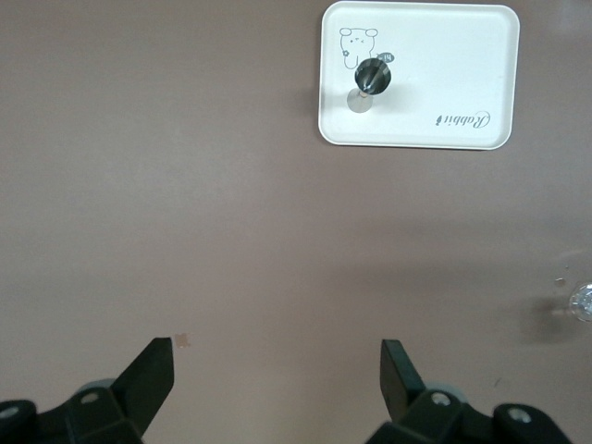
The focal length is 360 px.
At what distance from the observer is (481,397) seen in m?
0.620

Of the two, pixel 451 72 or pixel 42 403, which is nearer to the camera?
pixel 451 72

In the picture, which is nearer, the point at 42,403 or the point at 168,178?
the point at 168,178

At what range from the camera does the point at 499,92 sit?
22.41 inches

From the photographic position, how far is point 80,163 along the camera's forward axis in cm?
58.8

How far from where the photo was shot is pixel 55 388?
626mm

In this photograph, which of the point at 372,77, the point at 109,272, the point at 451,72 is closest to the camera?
the point at 372,77

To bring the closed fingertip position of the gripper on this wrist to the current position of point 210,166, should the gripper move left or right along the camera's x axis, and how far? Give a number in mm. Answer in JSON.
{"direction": "left", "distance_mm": 135}

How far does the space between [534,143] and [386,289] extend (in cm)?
33.8

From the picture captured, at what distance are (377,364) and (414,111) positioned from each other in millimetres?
429

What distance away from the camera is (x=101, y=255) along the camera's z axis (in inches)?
23.74

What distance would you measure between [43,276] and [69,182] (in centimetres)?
16.8

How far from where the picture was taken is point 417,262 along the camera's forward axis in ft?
1.966

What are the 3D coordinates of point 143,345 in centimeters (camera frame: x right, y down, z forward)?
(-26.9, 20.7, 61.8)

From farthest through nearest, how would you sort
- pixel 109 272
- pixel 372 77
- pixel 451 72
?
pixel 109 272, pixel 451 72, pixel 372 77

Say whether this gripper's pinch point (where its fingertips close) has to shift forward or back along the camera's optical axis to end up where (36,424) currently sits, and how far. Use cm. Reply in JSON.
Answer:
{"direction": "back", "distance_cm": 6.4}

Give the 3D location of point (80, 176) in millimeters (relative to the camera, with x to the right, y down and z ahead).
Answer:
(-362, -83, 590)

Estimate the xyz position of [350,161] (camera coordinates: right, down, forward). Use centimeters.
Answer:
(8.3, -10.5, 58.4)

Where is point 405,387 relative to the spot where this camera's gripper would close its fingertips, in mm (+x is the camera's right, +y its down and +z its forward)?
(45, -10, -50)

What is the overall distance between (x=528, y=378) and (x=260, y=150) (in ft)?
1.981

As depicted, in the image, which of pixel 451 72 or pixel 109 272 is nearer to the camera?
pixel 451 72

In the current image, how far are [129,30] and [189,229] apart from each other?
333 mm

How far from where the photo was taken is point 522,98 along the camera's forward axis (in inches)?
22.49

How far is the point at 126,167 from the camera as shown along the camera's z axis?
58.8 cm

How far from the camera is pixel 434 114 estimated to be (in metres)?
0.574

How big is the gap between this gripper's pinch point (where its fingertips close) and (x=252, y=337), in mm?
473

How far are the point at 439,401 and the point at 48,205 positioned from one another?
680 millimetres
